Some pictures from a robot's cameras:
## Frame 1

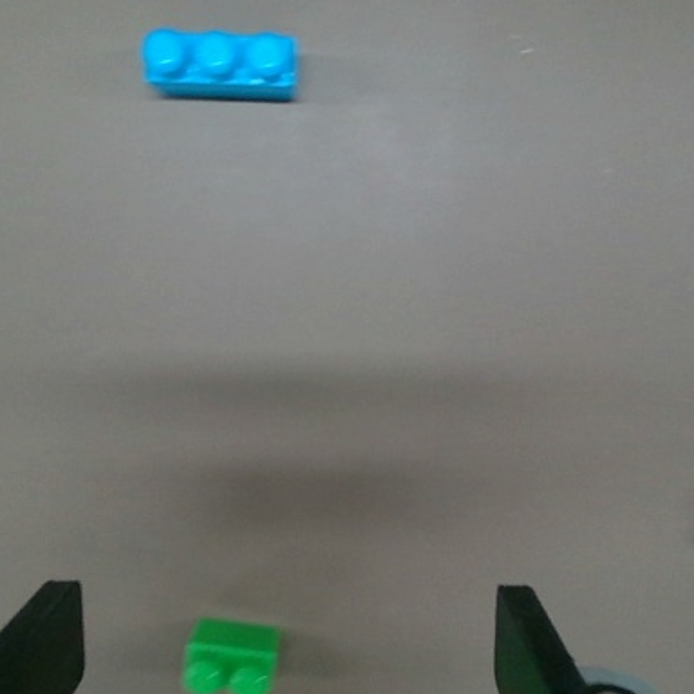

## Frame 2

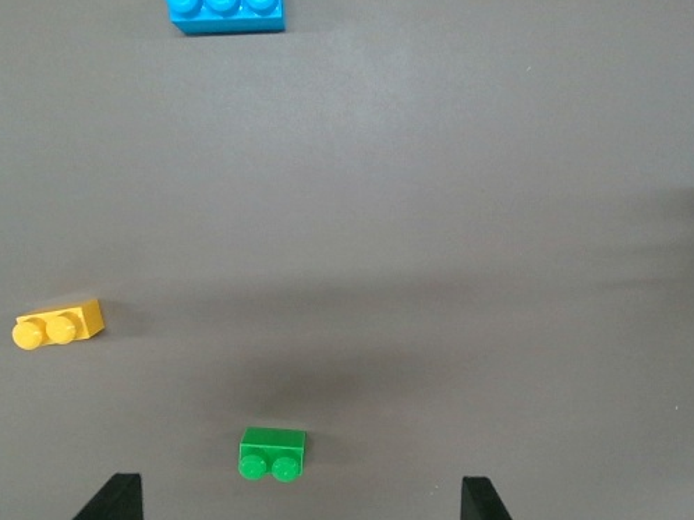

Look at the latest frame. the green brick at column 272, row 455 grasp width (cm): 6.4
